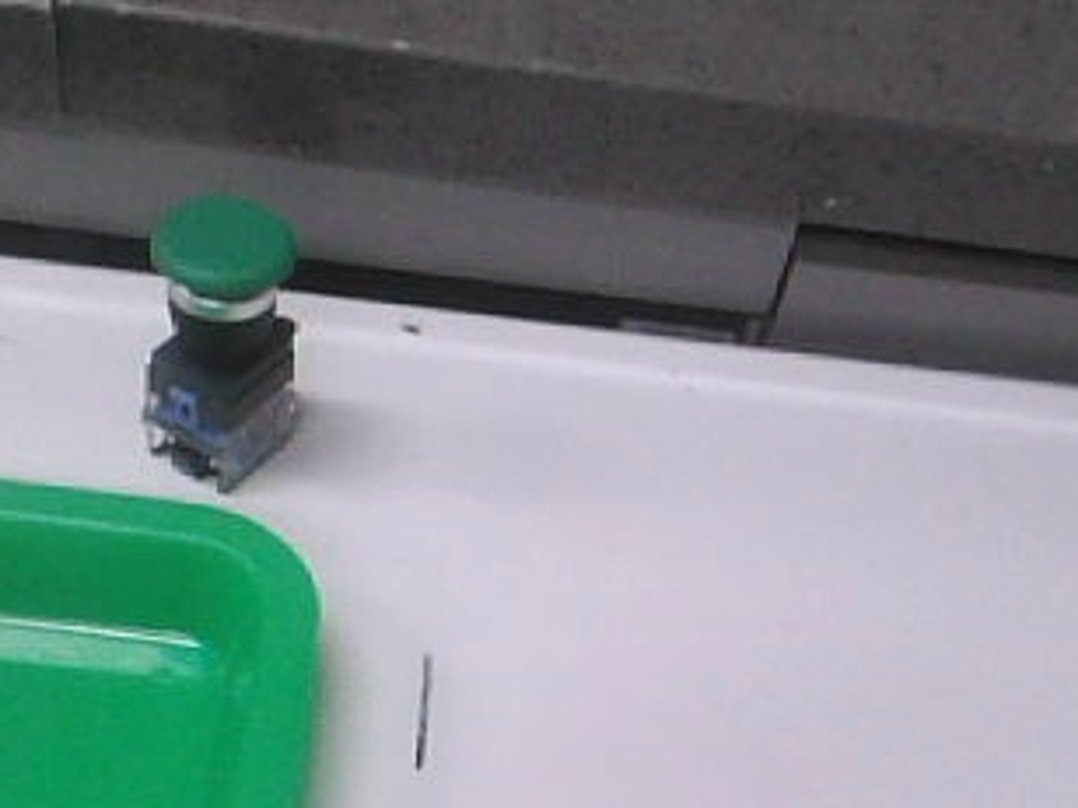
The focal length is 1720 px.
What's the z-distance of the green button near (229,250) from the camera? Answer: 448 mm.
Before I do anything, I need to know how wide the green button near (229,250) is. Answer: 37 mm.
